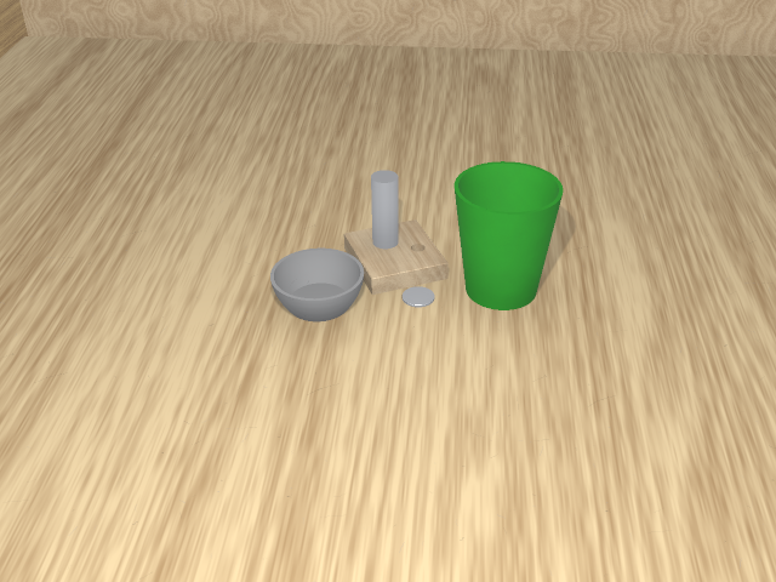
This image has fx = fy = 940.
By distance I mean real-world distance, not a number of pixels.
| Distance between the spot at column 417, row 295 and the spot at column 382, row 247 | 5.4 cm |
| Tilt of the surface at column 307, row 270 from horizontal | 65 deg |
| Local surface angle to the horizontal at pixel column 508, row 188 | 82 deg |
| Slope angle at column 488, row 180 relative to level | 82 deg |
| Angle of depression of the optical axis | 35 deg |
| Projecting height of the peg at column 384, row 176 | 5.9 cm |
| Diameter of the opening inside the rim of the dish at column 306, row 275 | 6.4 cm |
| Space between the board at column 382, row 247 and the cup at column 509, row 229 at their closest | 1.4 cm |
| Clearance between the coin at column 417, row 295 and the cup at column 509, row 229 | 2.5 cm |
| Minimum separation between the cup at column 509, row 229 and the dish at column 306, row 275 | 7.4 cm |
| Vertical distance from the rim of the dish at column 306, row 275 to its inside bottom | 2.4 cm |
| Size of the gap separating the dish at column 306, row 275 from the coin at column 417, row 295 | 3.4 cm |
